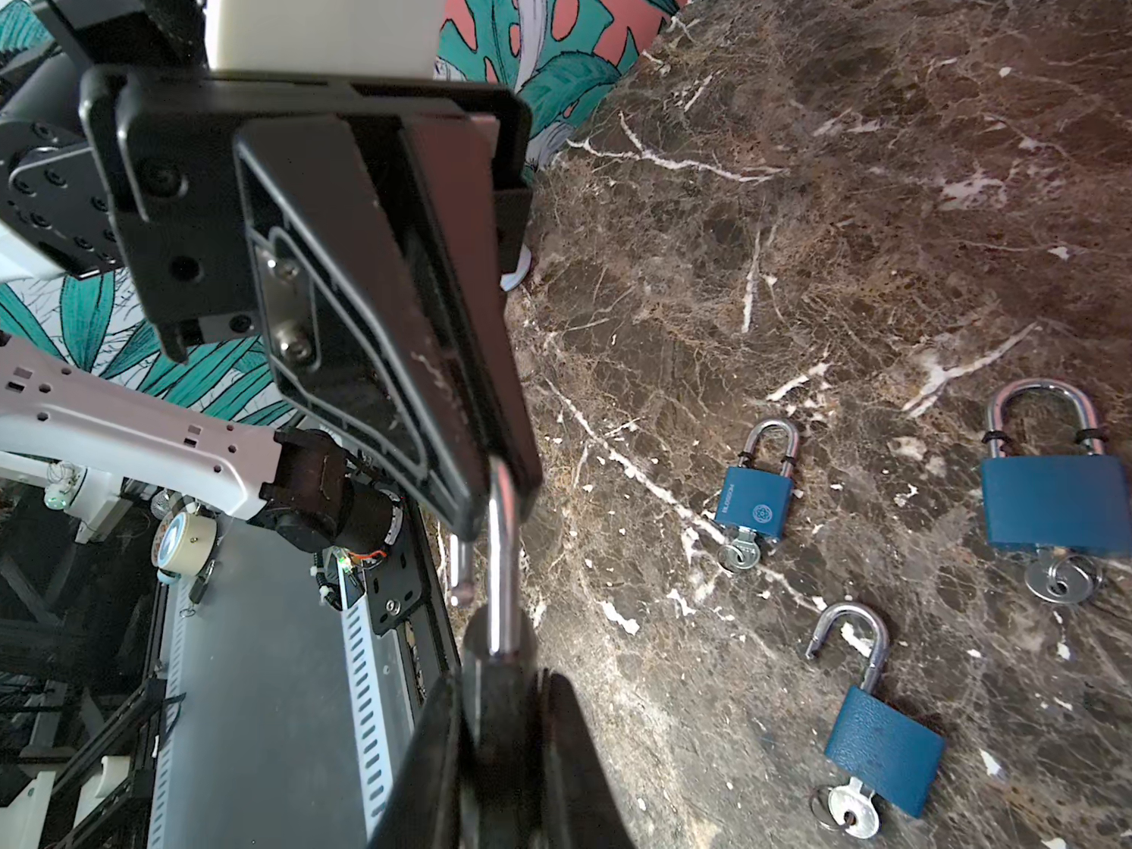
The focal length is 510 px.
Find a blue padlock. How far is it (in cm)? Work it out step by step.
Location: (1058, 499)
Edge pixels: (1034, 378), (1073, 602)
Span in pixels = √((1073 − 1034)² + (602 − 378)²) = 227 px
Actual span ≈ 9.9 cm
Depth = focal length × actual span / span in pixels = 510 × 9.9 / 227 = 22.2 cm
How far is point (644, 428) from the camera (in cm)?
39.2
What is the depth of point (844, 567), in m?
0.28
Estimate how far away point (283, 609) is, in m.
0.61
